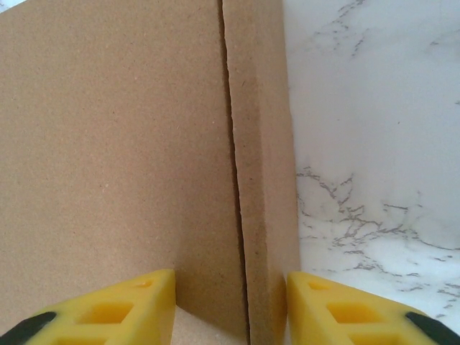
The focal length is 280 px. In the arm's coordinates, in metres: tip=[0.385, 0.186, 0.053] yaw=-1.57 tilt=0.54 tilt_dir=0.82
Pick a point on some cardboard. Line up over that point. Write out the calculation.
Cardboard: at (125, 134)
Where the gripper would land: (231, 284)
Error right in the picture ~ -0.044 m
Error up in the picture ~ 0.050 m
Picture right, in the arm's axes = (cos(yaw), sin(yaw)) = (cos(-1.57), sin(-1.57)) = (0.001, -1.000)
Picture up, in the arm's axes = (-sin(yaw), cos(yaw)) = (1.000, 0.001)
Move = error right * picture right + error up * picture up = -0.044 * (0.001, -1.000) + 0.050 * (1.000, 0.001) = (0.050, 0.044) m
Target = tip + move = (0.385, 0.186) + (0.050, 0.044) = (0.435, 0.230) m
Distance to move = sqrt(0.050**2 + 0.044**2) = 0.067 m
Lined up to begin with (within 0.02 m)? 0.067 >= 0.02, so no
